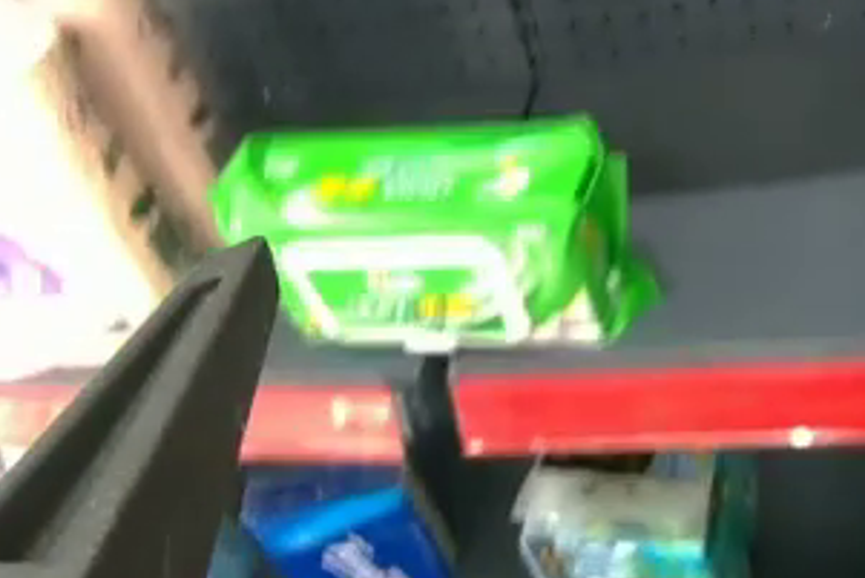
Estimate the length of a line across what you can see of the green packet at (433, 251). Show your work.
Physical span ≈ 10.9 cm
Edges: (427, 127), (439, 348)
Span in the image = √((439 − 427)² + (348 − 127)²) = 221 px
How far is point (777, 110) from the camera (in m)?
0.601
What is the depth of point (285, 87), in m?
0.756
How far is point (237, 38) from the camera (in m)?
0.737
